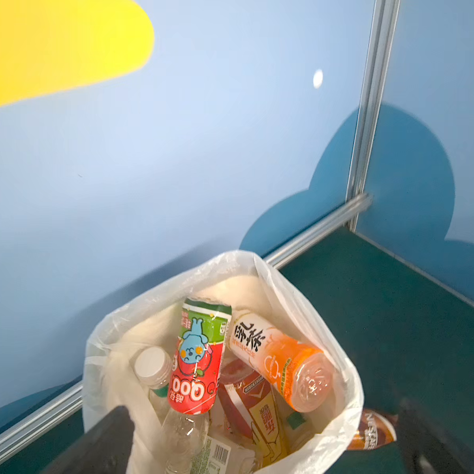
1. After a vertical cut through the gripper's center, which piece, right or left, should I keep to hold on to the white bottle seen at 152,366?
Left
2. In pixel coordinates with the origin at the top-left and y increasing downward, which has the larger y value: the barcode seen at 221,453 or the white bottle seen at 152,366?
The barcode
